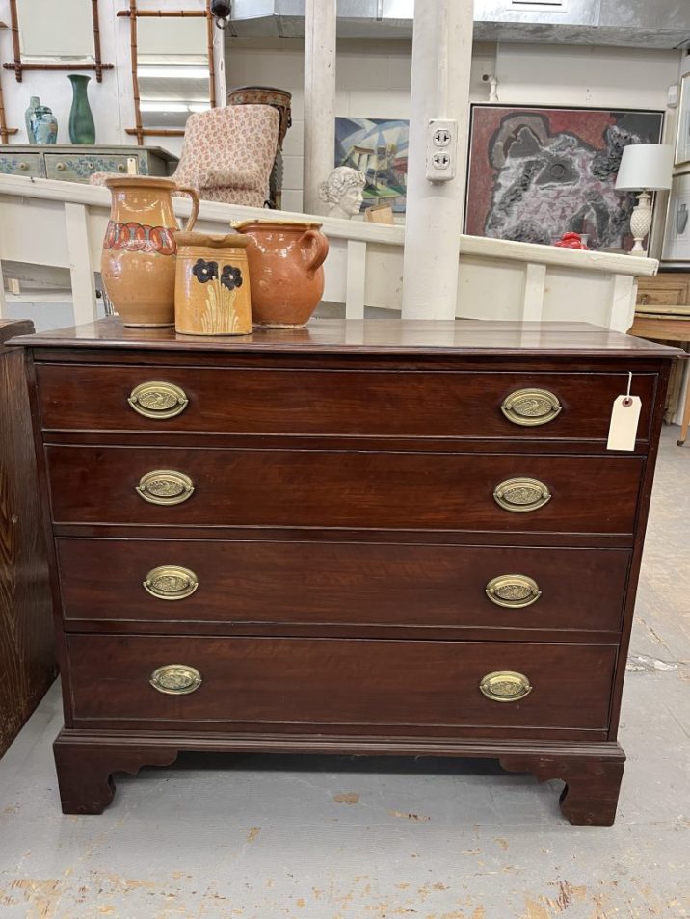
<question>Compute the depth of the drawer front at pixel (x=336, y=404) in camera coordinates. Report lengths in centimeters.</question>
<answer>~150.2 centimeters</answer>
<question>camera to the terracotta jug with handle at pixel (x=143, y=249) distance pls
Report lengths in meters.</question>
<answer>~1.572 meters</answer>
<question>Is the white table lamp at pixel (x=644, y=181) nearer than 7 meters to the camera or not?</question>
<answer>Yes</answer>
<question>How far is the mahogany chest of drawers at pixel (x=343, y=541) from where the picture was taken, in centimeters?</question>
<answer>~157.5 centimeters</answer>
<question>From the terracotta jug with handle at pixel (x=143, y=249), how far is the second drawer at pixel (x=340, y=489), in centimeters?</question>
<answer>~52.5 centimeters</answer>
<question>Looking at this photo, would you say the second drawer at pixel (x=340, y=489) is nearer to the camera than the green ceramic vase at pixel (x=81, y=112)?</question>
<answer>Yes</answer>
